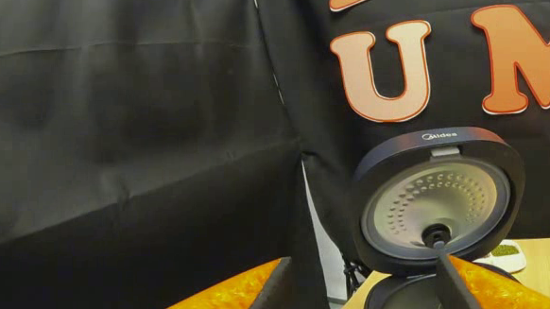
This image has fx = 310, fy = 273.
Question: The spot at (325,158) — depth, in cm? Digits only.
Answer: 110.1

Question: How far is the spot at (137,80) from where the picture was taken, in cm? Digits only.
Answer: 67.6

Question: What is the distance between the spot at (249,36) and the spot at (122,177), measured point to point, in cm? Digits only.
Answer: 71.9

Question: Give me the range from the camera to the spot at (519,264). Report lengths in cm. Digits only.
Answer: 49.1

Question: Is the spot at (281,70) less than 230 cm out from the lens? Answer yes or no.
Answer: Yes.

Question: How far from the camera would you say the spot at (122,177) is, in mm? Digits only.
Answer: 626

